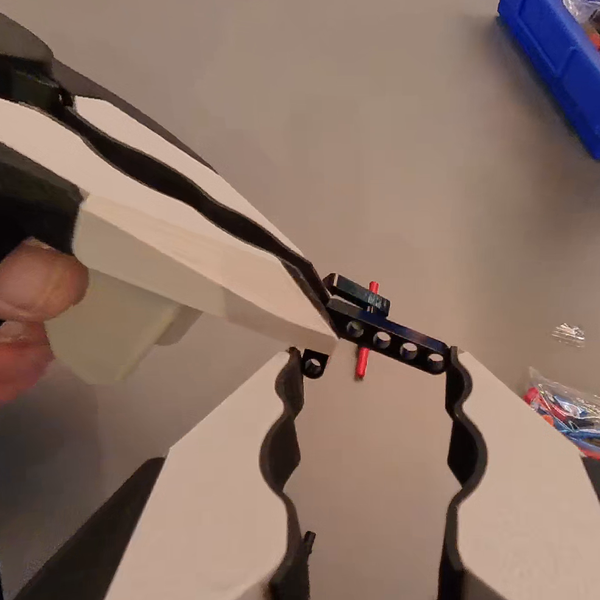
Could you check if the spot at pixel (61, 426) is closer to the camera than 10 cm? Write 1 for yes and 0 for no.
Answer:
0
Is the spot at pixel (457, 574) less than 11 cm away from where the picture was taken? Write 1 for yes and 0 for no.
Answer:
1
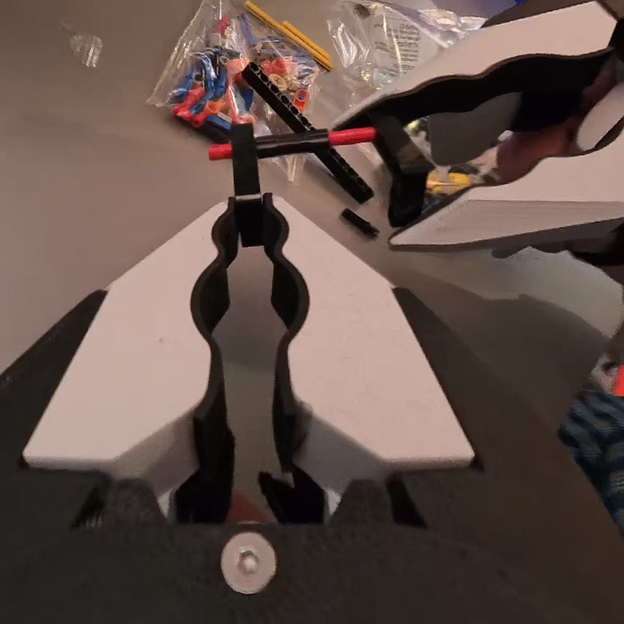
Could you check if the spot at pixel (489, 172) is closer to the camera than 40 cm? Write 1 for yes and 0 for no.
Answer:
1
Is the spot at pixel (167, 580) less than 13 cm away from where the picture was taken? Write 1 for yes and 0 for no.
Answer:
1
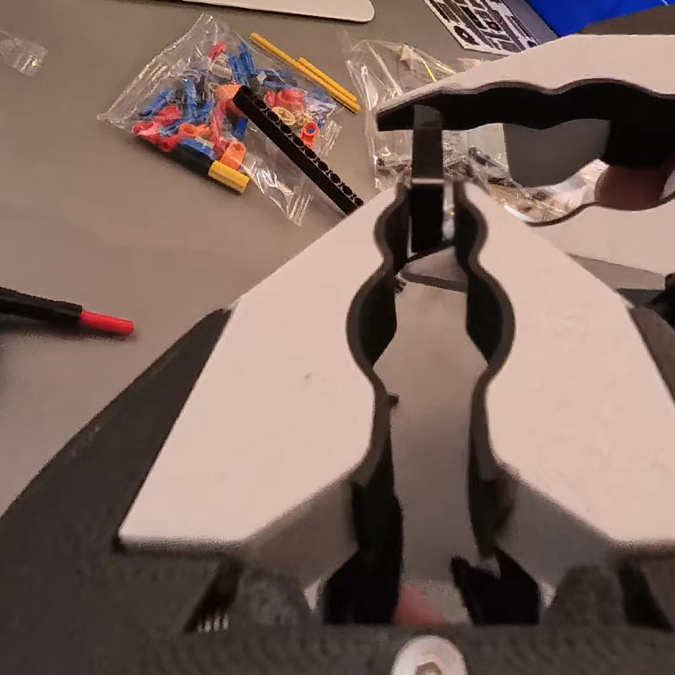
Could you check if the spot at pixel (659, 578) is closer to the camera than 4 cm? Write 1 for yes and 0 for no.
Answer:
0
Is the spot at pixel (269, 174) less than 10 cm away from where the picture was taken? Write 1 for yes and 0 for no.
Answer:
0
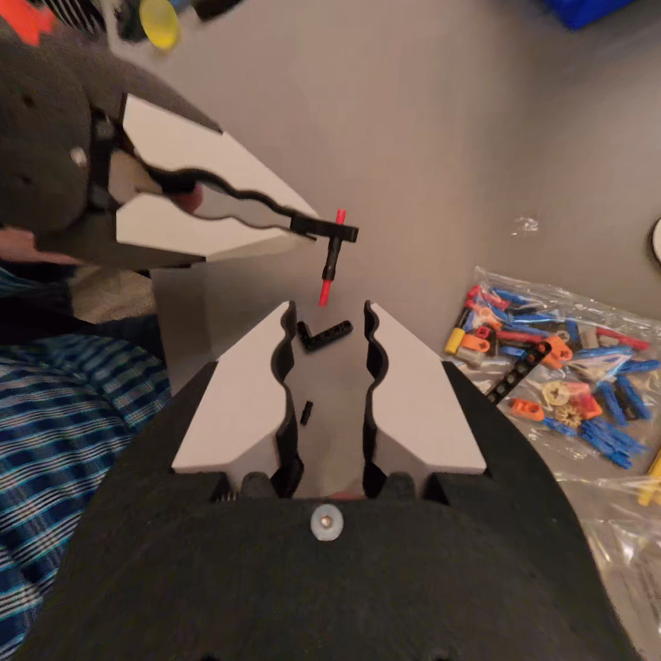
Could you check if the spot at pixel (169, 331) is closer to the camera than 38 cm? Write 1 for yes and 0 for no.
Answer:
1
Is the spot at pixel (513, 381) less than 7 cm away from where the picture was taken? Write 1 for yes and 0 for no.
Answer:
0
